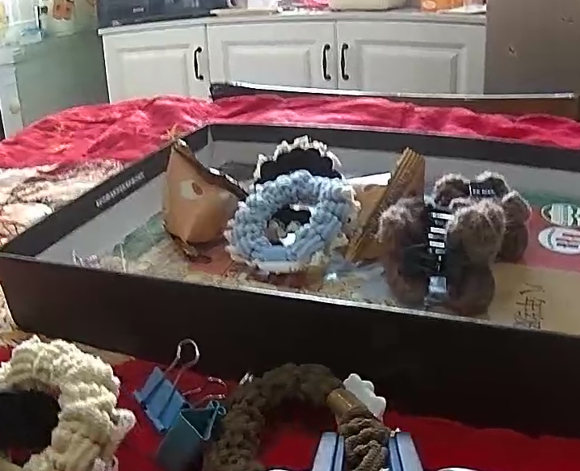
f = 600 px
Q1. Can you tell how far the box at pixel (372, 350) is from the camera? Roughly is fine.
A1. 20 cm.

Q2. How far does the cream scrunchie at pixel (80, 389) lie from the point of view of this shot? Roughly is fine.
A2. 16 cm.

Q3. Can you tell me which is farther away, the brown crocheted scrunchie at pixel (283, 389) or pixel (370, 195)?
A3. Pixel (370, 195).

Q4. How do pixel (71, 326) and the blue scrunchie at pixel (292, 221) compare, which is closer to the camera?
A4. Pixel (71, 326).

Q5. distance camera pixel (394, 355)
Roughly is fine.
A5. 19 cm.

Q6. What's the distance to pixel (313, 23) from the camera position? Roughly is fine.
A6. 177 cm.

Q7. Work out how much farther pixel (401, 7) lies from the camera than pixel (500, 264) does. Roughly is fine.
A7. 156 cm.

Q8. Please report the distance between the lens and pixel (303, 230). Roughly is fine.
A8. 28 cm.

